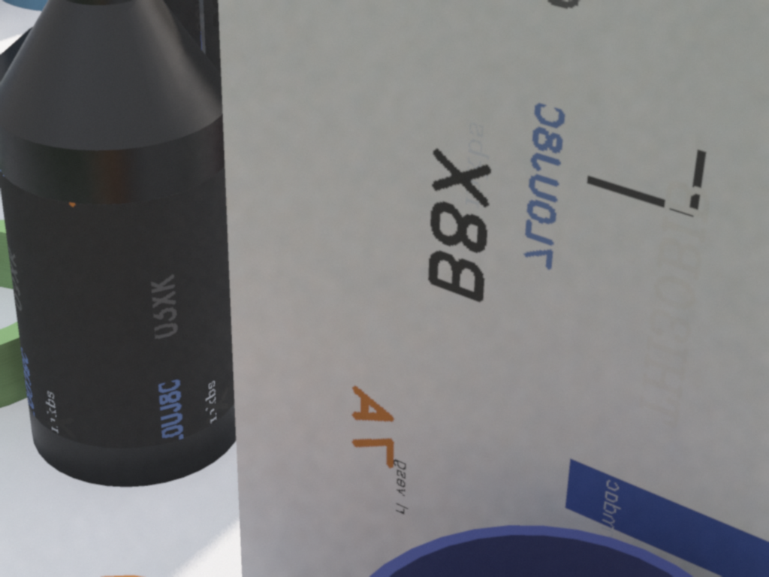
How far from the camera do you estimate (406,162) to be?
318 millimetres

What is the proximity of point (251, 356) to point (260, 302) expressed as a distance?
1.7 centimetres

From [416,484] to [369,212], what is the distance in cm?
7.0

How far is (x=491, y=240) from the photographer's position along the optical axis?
0.313 m

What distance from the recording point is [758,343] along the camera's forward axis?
0.286 meters

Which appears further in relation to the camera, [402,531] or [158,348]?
[158,348]

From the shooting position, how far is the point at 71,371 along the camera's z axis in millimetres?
448

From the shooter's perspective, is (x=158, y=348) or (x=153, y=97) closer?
(x=153, y=97)

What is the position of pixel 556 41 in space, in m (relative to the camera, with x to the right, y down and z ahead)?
(0.032, -0.046, 0.284)

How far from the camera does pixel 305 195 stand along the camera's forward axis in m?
0.340

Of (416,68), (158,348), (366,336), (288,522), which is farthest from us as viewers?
(158,348)

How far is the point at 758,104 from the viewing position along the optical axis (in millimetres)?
265

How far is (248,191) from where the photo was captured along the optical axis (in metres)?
0.350

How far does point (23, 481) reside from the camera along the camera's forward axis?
0.469 metres

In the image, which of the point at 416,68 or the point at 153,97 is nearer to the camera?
the point at 416,68

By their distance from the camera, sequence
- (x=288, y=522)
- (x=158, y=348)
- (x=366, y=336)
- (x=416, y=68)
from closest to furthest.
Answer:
(x=416, y=68)
(x=366, y=336)
(x=288, y=522)
(x=158, y=348)

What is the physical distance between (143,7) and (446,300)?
14.0cm

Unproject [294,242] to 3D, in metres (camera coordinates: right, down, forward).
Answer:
(-0.020, -0.011, 0.348)

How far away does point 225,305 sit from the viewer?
458mm

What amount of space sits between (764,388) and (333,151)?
104mm

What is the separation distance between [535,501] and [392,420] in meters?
0.039

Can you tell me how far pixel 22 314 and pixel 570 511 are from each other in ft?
0.636

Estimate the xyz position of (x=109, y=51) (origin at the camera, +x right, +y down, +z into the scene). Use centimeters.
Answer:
(-7.4, -6.3, 40.8)
